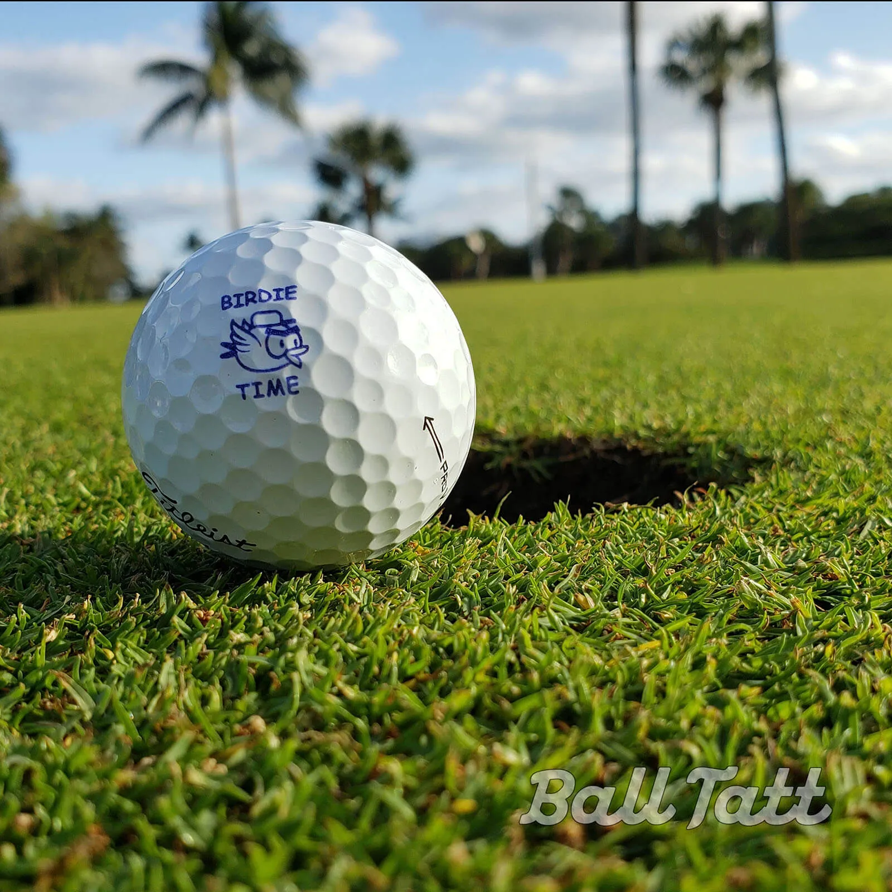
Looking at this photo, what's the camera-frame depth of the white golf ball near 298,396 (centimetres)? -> 15.4
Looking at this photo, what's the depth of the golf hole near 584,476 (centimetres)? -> 22.0
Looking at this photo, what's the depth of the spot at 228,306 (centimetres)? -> 15.7
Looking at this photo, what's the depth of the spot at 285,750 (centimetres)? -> 12.3
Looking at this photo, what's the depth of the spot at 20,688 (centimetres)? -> 13.5
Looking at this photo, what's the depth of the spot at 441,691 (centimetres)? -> 13.3
